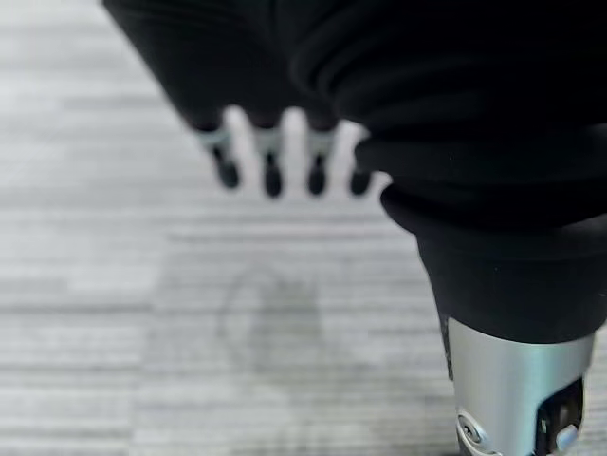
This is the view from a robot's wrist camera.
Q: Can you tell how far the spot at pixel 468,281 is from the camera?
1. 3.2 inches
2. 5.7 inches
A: 1.
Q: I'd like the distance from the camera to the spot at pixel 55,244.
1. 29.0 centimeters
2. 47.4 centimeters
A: 2.
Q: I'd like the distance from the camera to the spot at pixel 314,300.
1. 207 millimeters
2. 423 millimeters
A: 2.
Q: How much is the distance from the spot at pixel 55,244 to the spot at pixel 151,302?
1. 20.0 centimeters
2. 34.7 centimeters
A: 1.
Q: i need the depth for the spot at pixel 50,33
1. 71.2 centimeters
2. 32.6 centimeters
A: 1.
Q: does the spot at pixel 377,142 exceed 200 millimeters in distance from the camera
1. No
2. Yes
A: 1.
